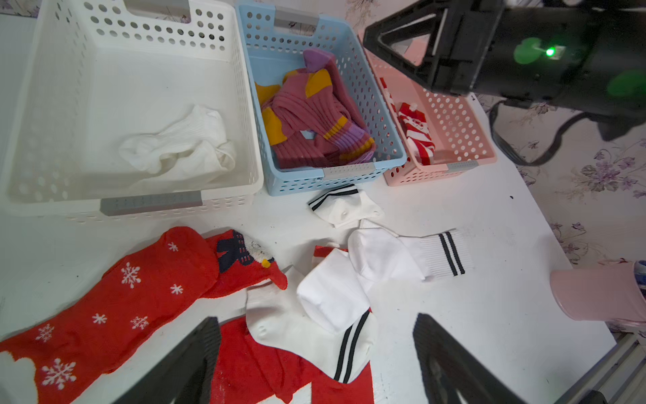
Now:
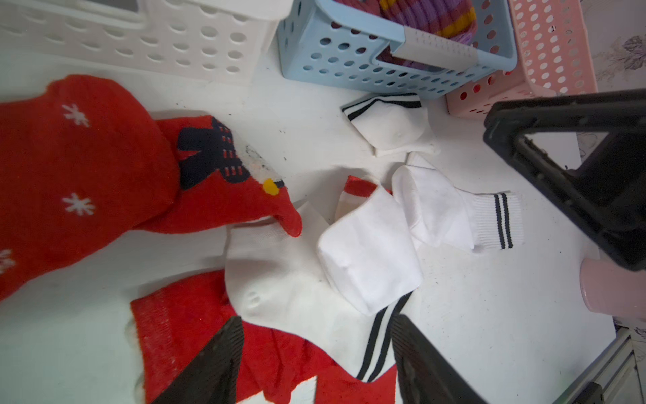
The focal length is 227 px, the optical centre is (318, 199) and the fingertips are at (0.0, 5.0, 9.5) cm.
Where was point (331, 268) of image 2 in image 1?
[306, 306]
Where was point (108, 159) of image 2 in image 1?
[187, 264]
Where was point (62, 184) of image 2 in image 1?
[170, 280]
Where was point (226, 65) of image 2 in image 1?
[238, 203]
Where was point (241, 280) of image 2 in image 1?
[254, 320]
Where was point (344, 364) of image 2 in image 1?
[326, 371]
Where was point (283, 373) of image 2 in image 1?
[285, 378]
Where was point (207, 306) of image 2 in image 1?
[237, 338]
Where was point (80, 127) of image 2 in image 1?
[175, 252]
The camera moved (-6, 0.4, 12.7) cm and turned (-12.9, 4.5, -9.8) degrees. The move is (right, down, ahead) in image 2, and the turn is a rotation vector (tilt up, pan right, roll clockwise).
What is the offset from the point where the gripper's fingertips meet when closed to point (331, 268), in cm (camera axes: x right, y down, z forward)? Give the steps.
Match in image 1: (306, 306)
Lens distortion: small
With the camera's turn undone = (306, 306) rotated by (12.9, -4.5, 9.8) degrees = (277, 245)
Shift in x = 277 - 331 = -54 px
Pixels from centre = 277 - 318 = -41 px
Depth = (focal length * move right - pixels from centre * move ahead) / shift = (227 * (-6) - (-41) * 12.7) / (-54) = (-1362 - (-520.7)) / (-54) = -841.3 / (-54) = 15.6 cm
Right of the camera: about 0.9 cm
Down from the camera: about 4.4 cm
Offset = (right, down, depth) - fingertips = (0.9, 4.4, 15.6) - (0.0, 5.0, 9.5) = (0.9, -0.6, 6.1) cm
Between the fingers? no
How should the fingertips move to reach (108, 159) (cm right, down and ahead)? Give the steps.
Match in image 1: (187, 264)
Lens distortion: small
With the camera's turn undone = (187, 264) rotated by (12.9, -4.5, 9.8) degrees = (161, 188)
Shift in x = 161 - 108 = 53 px
Pixels from centre = 161 - 318 = -157 px
Depth = (focal length * move right - pixels from centre * move ahead) / shift = (227 * (-6) - (-157) * 12.7) / 53 = (-1362 - (-1993.9)) / 53 = 631.9 / 53 = 11.9 cm
Right of the camera = (x - centre x) * depth / focal length = (108 - 318) * 11.9 / 227 = -11.0 cm
Down from the camera = (y - centre y) * depth / focal length = (159 - 199) * 11.9 / 227 = -2.1 cm
Offset = (right, down, depth) - fingertips = (-11.0, -2.1, 11.9) - (0.0, 5.0, 9.5) = (-11.0, -7.1, 2.4) cm
Between the fingers? no
